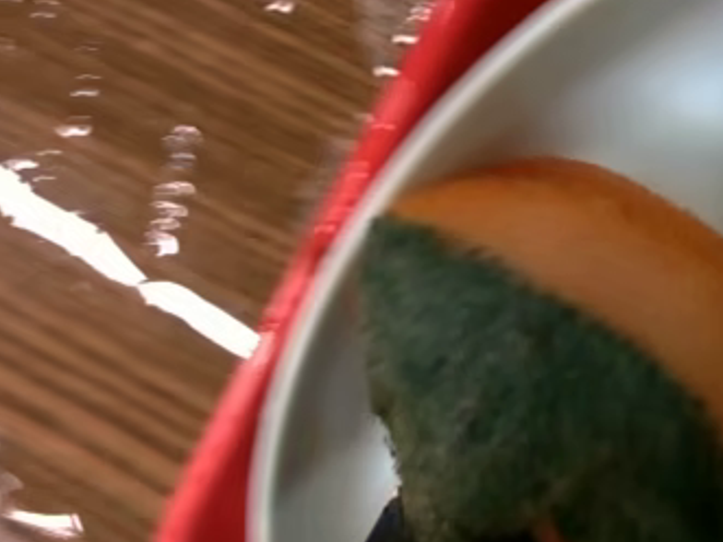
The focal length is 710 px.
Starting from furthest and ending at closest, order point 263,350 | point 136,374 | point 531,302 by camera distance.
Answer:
point 136,374 > point 263,350 > point 531,302

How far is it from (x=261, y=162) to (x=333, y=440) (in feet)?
0.135

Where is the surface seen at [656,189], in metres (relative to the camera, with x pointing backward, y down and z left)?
(-0.085, -0.010, -0.037)

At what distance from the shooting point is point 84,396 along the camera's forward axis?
0.418 feet

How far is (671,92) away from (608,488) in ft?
0.156

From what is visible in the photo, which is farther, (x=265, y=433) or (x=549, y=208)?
(x=265, y=433)

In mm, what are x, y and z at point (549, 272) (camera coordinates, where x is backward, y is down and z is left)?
(-76, 0, -21)

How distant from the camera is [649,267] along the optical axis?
0.258ft

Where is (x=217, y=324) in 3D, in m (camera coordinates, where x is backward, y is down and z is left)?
(-0.116, 0.009, 0.022)

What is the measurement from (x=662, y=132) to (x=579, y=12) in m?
0.018

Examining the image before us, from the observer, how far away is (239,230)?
0.110m

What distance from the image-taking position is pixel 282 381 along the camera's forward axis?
0.315ft

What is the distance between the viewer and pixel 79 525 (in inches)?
5.41

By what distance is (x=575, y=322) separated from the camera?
0.075 m

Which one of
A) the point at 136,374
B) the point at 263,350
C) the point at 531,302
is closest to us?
the point at 531,302

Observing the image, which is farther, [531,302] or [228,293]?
[228,293]

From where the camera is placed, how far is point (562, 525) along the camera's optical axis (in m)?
0.077

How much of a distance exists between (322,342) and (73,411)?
0.061 metres

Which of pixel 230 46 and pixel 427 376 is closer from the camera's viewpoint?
pixel 427 376

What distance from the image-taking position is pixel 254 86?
0.102 m

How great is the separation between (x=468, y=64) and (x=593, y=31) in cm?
1.5

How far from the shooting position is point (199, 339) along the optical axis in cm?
11.8
